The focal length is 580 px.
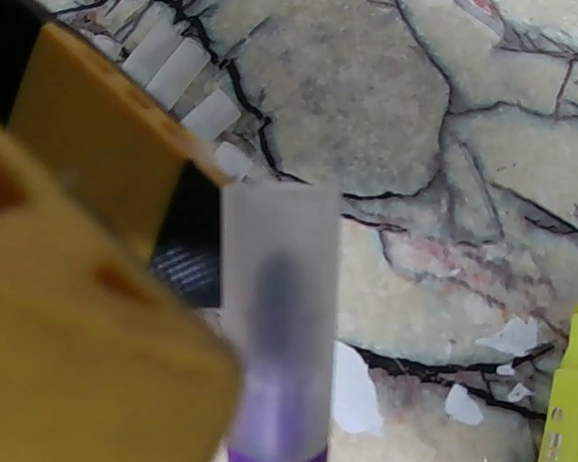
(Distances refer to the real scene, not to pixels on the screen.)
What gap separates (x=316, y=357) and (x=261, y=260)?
0.045ft

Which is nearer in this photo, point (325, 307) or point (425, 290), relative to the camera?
point (325, 307)

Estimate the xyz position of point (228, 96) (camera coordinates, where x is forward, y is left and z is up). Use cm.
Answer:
(24.3, 2.6, 5.9)

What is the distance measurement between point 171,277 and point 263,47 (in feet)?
0.561

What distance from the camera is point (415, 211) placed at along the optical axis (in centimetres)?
20.8

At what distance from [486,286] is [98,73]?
14.9cm

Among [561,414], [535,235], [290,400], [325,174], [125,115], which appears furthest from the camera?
[325,174]

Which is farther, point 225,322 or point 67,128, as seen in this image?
point 67,128

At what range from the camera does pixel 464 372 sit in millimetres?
186

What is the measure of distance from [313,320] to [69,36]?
3.02 inches

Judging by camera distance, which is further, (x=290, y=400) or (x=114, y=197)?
(x=114, y=197)

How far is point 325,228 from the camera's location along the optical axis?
0.069 meters

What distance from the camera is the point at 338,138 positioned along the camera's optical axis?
22.4cm

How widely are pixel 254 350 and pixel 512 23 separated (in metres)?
0.214

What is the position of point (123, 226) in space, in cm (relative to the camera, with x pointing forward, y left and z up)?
(10.2, 3.0, 0.1)

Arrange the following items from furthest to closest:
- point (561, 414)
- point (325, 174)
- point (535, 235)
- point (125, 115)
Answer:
point (325, 174) → point (535, 235) → point (561, 414) → point (125, 115)

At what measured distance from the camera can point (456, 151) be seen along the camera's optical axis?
0.693ft

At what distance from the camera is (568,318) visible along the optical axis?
18.3cm

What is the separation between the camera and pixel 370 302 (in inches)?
7.92

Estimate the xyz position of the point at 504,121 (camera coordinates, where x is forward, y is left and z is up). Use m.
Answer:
(0.211, -0.084, 0.044)

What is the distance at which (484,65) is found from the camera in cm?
22.0

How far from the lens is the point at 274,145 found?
230 millimetres
